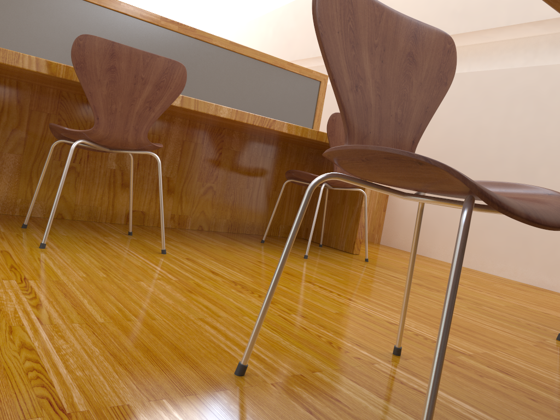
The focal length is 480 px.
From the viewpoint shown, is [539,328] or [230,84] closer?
[539,328]

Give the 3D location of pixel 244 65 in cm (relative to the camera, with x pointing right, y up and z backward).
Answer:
(-19, 79, -266)

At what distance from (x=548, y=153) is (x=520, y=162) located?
15 cm

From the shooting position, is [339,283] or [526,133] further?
[526,133]

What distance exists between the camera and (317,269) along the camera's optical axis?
1.99 meters

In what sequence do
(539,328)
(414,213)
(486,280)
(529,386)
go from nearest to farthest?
(529,386)
(539,328)
(486,280)
(414,213)

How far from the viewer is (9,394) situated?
0.64 meters

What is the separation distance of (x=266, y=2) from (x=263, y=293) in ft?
15.1

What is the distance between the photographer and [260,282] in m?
1.56

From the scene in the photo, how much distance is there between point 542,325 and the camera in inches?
64.5

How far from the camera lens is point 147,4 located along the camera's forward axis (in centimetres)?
826

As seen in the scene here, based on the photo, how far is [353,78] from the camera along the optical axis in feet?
2.75

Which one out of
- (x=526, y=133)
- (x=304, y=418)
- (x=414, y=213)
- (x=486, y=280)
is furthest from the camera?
(x=414, y=213)

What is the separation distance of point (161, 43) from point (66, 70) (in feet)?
2.54

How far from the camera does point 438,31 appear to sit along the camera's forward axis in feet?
3.20

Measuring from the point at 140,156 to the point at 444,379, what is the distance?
1.81 metres

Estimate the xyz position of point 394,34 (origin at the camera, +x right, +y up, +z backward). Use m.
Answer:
(0.21, 0.33, -0.91)

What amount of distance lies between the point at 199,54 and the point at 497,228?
194 centimetres

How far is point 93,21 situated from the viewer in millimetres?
2176

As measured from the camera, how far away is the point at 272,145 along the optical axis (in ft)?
9.13

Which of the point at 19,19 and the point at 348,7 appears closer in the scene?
the point at 348,7

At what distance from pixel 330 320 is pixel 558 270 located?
1841 millimetres

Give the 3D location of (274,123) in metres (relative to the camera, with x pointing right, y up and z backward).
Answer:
(-0.03, 0.40, -2.23)
